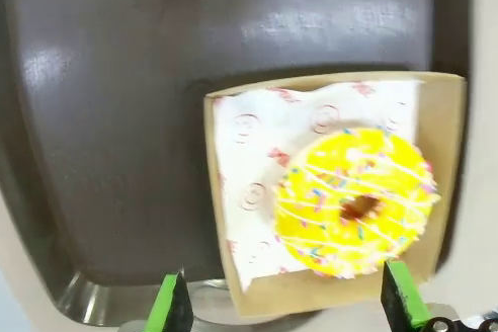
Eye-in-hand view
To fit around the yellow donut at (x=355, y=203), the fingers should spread 9.1 cm.
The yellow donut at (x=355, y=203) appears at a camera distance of 19.7 cm.
